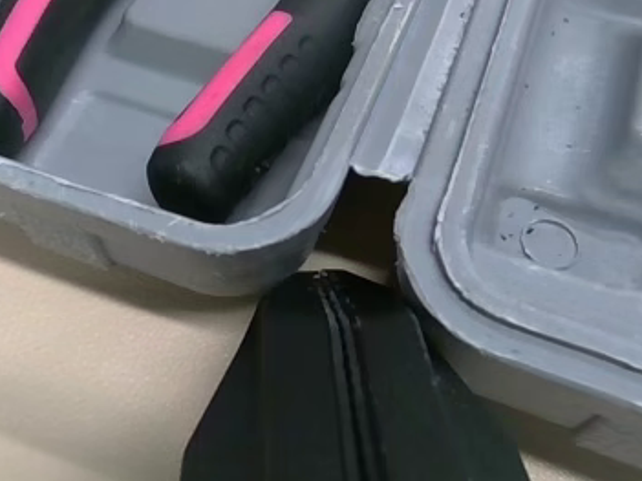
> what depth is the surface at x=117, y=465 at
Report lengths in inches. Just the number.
3.4
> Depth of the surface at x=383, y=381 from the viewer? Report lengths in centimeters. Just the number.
7.2
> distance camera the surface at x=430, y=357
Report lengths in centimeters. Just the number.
8.0
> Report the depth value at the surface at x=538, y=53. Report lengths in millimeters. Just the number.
122
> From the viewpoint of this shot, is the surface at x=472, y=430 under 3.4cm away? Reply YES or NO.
NO
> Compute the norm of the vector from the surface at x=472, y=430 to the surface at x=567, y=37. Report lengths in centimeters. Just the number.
8.0
